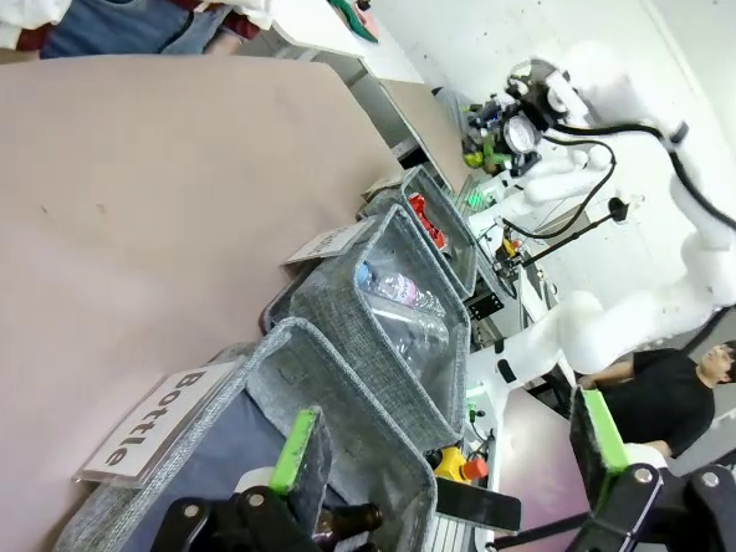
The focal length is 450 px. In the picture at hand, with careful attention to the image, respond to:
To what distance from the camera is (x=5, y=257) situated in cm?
28.7

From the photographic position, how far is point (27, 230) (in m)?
0.319

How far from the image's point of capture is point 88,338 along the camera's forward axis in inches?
13.20

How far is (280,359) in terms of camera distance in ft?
1.347

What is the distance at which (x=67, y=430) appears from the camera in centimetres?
26.8

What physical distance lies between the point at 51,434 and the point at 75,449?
0.021 meters

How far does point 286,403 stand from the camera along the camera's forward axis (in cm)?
41.7

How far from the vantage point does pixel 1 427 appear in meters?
0.222

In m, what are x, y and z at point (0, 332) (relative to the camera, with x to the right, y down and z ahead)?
(-0.275, 0.039, 0.257)

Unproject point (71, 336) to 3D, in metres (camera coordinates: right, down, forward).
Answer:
(-0.249, 0.049, 0.320)

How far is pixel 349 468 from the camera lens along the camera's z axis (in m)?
0.429

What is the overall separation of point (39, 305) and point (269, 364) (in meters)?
0.218

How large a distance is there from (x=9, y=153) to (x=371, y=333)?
0.398 metres

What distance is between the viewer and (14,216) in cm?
30.9

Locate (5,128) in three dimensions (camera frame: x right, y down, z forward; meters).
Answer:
(-0.355, -0.149, 0.324)
